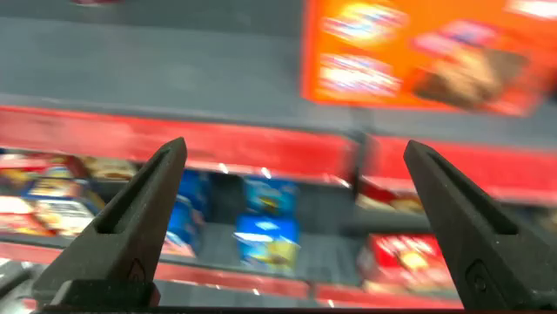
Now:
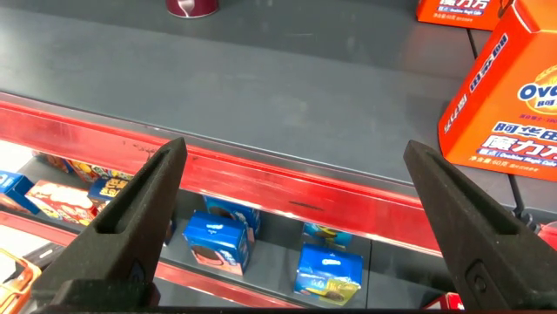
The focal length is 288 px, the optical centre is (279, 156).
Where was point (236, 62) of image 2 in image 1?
[133, 41]
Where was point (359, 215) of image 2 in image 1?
[234, 151]
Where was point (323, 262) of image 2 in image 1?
[262, 228]
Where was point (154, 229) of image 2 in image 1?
on the gripper
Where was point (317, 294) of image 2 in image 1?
[263, 261]
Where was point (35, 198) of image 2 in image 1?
out of view
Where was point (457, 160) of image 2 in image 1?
[311, 96]
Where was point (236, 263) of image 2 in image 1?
[185, 244]
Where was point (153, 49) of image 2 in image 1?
[53, 37]
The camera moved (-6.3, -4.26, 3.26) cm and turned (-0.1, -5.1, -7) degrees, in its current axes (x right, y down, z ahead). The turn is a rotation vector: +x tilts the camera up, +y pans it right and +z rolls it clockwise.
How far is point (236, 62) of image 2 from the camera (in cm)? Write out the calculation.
Same point in image 1: (133, 41)
Lens distortion: small
Corrected for the turn = (133, 41) rotated by (0.1, 5.1, 7) degrees = (178, 30)
Disparity in x = 178 − 236 = -58 px
Pixels from centre = 178 − 279 = -101 px
Depth = (focal length × move right − pixels from centre × move ahead) ÷ disparity = (288 × (-6.3) − (-101) × 3.26) ÷ (-58) = (-1814.4 − (-329.26)) ÷ (-58) = -1485.14 ÷ (-58) = 25.6 cm
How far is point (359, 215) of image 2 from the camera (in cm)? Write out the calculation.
Same point in image 1: (234, 151)
Lens distortion: small
Corrected for the turn = (234, 151) rotated by (0.1, 5.1, 7) degrees = (261, 147)
Disparity in x = 261 − 359 = -98 px
Pixels from centre = 261 − 279 = -18 px
Depth = (focal length × move right − pixels from centre × move ahead) ÷ disparity = (288 × (-6.3) − (-18) × 3.26) ÷ (-98) = (-1814.4 − (-58.68)) ÷ (-98) = -1755.72 ÷ (-98) = 17.9 cm
